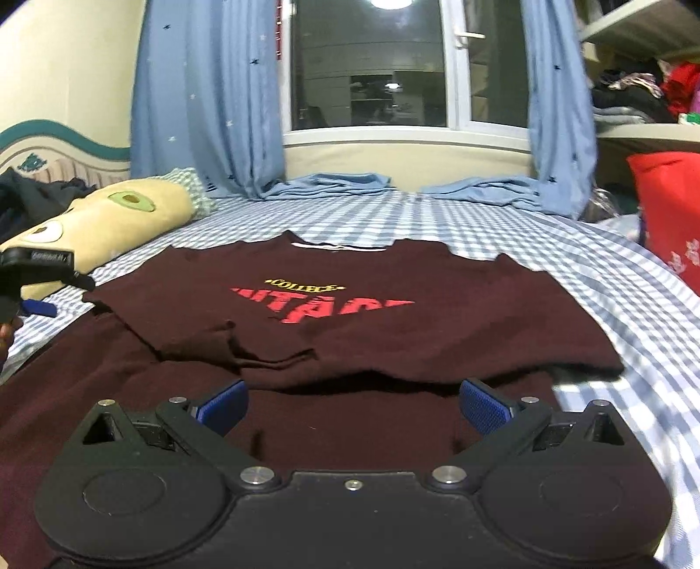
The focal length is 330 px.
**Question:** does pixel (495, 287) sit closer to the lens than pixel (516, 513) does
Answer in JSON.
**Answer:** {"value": false}

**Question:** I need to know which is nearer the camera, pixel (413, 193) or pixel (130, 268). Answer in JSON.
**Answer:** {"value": "pixel (130, 268)"}

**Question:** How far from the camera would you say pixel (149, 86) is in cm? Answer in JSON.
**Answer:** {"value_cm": 119.2}

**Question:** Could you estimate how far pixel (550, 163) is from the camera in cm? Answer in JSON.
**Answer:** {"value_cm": 97.5}

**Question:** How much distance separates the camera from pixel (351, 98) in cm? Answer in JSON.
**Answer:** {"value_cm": 133.8}

